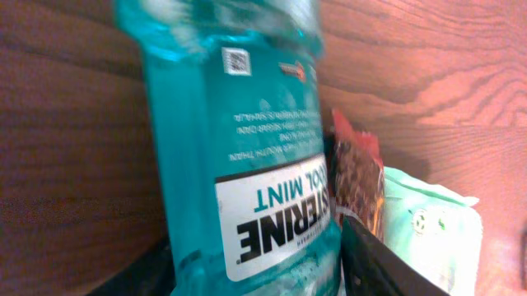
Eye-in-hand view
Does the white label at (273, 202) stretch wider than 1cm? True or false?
True
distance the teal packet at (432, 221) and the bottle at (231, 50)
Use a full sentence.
The estimated distance from the bottle at (231, 50) to the teal packet at (432, 221) is 14.1cm.
